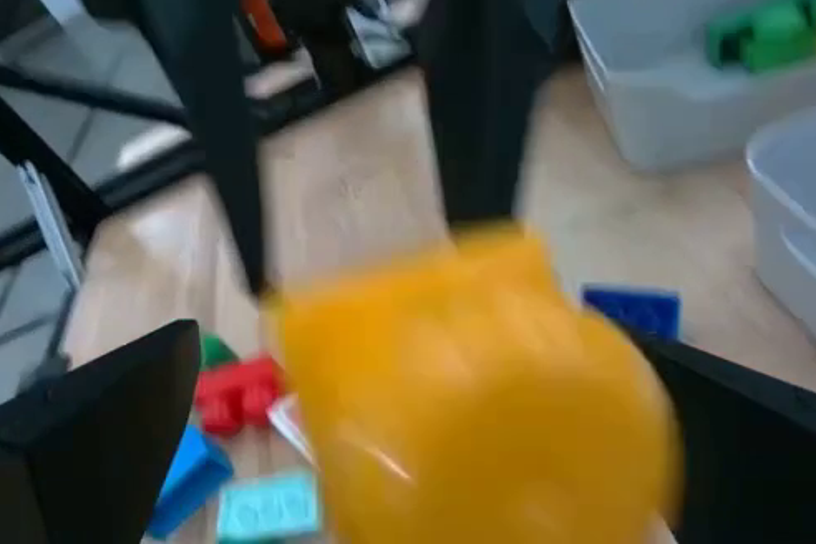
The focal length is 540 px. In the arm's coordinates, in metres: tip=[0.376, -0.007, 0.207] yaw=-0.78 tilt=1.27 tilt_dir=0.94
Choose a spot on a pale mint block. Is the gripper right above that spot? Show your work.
Pale mint block: pixel (269, 508)
Spot straight below the gripper: (392, 339)
Offset right in the picture ≈ -0.144 m
Offset up in the picture ≈ 0.069 m (measured in the arm's xy plane; from this camera angle, the point appears below the landing spot)
Picture right, in the arm's axes = (cos(yaw), sin(yaw)) = (cos(-0.78), sin(-0.78)) = (0.711, -0.703)
Picture up, in the arm's axes = (-sin(yaw), cos(yaw)) = (0.703, 0.711)
Move = offset right × picture right + offset up × picture up = -0.144 × (0.711, -0.703) + 0.069 × (0.703, 0.711) = (-0.054, 0.150) m
New position = tip + move = (0.376, -0.007) + (-0.054, 0.150) = (0.322, 0.143) m
Length of the move = √((-0.054)² + 0.150²) = 0.159 m
Lined up (within 0.02 m)? 0.159 ≥ 0.02, so no
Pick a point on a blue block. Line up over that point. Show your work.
Blue block: pixel (642, 309)
Spot straight below the gripper: (392, 339)
Offset right in the picture ≈ 0.082 m
Offset up in the picture ≈ 0.122 m
Picture right, in the arm's axes = (cos(yaw), sin(yaw)) = (cos(-0.78), sin(-0.78)) = (0.711, -0.703)
Picture up, in the arm's axes = (-sin(yaw), cos(yaw)) = (0.703, 0.711)
Move = offset right × picture right + offset up × picture up = 0.082 × (0.711, -0.703) + 0.122 × (0.703, 0.711) = (0.144, 0.029) m
New position = tip + move = (0.376, -0.007) + (0.144, 0.029) = (0.520, 0.022) m
Length of the move = √(0.144² + 0.029²) = 0.147 m
Lined up to begin with (within 0.02 m)? 0.147 ≥ 0.02, so no
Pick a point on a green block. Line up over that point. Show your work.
Green block: pixel (218, 355)
Spot straight below the gripper: (392, 339)
Offset right in the picture ≈ -0.185 m
Offset up in the picture ≈ 0.176 m (measured in the arm's xy plane; from this camera angle, the point appears below the landing spot)
Picture right, in the arm's axes = (cos(yaw), sin(yaw)) = (cos(-0.78), sin(-0.78)) = (0.711, -0.703)
Picture up, in the arm's axes = (-sin(yaw), cos(yaw)) = (0.703, 0.711)
Move = offset right × picture right + offset up × picture up = -0.185 × (0.711, -0.703) + 0.176 × (0.703, 0.711) = (-0.008, 0.255) m
New position = tip + move = (0.376, -0.007) + (-0.008, 0.255) = (0.368, 0.248) m
Length of the move = √((-0.008)² + 0.255²) = 0.255 m
Lined up to begin with (within 0.02 m)? 0.255 ≥ 0.02, so no
